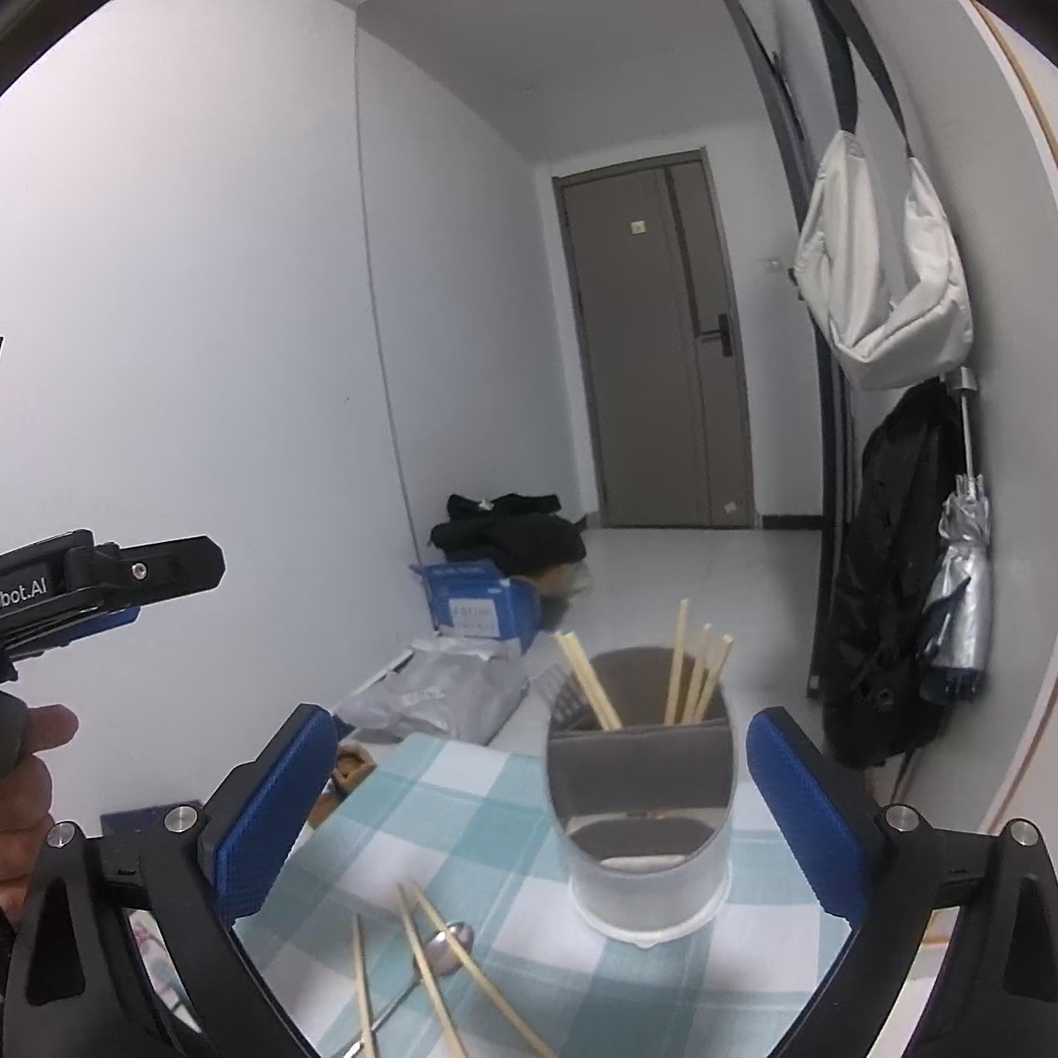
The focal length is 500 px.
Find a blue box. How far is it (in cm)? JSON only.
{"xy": [474, 601], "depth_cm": 151.0}
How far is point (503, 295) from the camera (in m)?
1.947
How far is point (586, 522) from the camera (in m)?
2.804
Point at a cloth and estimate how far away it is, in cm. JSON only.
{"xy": [451, 817], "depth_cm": 40.8}
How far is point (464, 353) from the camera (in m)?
1.725
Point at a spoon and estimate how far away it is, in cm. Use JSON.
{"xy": [438, 949], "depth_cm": 26.9}
